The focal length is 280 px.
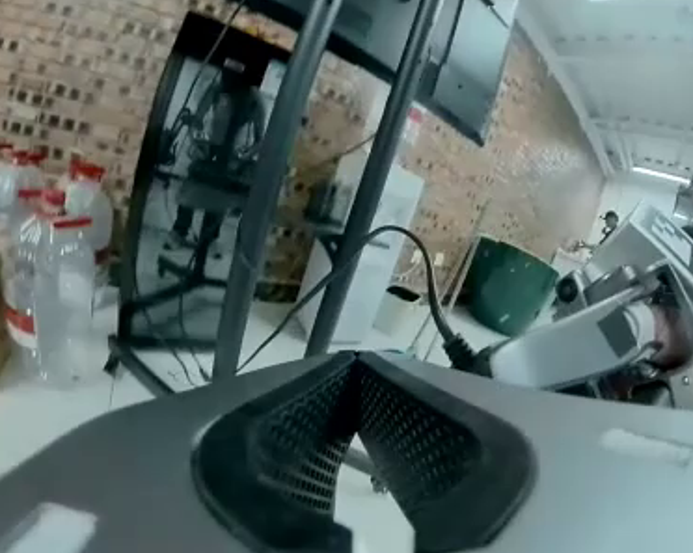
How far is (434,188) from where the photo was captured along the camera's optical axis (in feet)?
5.624

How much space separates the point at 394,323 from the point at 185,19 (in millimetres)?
1555

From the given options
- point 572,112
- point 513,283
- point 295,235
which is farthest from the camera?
point 572,112

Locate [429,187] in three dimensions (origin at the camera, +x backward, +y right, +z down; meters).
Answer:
(-1.684, 0.534, -0.561)

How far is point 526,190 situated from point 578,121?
4.677 ft

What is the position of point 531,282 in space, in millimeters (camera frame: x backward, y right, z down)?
(-1756, 1276, 78)

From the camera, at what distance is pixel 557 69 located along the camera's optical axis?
1.884m

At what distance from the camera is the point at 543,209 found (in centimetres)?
256.2

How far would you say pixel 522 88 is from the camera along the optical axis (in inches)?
68.53

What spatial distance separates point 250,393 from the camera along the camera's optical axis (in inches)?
3.22

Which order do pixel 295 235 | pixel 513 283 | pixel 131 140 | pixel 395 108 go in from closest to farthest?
1. pixel 395 108
2. pixel 131 140
3. pixel 295 235
4. pixel 513 283

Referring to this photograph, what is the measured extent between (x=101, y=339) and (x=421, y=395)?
0.991 metres

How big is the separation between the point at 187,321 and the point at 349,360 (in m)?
0.973

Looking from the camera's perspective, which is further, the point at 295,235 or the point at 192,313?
the point at 295,235

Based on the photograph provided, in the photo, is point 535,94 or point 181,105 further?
point 535,94

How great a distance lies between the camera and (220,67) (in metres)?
0.598

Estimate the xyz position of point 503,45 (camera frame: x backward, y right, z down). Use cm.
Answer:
(-63.1, 51.2, -71.2)

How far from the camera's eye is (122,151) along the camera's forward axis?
0.843 meters

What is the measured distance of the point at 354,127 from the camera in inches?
49.99

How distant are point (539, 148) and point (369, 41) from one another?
255.6 centimetres

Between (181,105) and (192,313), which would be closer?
(181,105)

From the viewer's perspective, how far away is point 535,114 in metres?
1.942

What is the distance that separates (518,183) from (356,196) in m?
2.311
